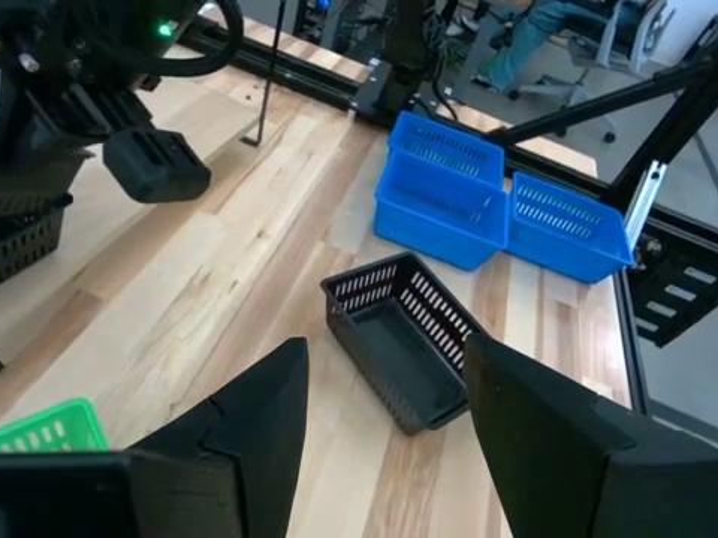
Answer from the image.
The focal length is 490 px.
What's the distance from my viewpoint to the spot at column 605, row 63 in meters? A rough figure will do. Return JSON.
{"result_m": 2.82}
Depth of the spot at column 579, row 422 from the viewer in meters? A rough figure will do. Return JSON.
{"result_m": 0.07}
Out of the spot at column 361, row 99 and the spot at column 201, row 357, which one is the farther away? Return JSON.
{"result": "spot at column 361, row 99"}
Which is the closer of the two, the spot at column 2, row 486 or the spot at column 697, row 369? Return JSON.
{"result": "spot at column 2, row 486"}
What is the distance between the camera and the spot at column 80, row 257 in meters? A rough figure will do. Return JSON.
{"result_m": 0.38}
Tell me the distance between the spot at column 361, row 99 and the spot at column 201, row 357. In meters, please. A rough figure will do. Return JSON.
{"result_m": 0.50}
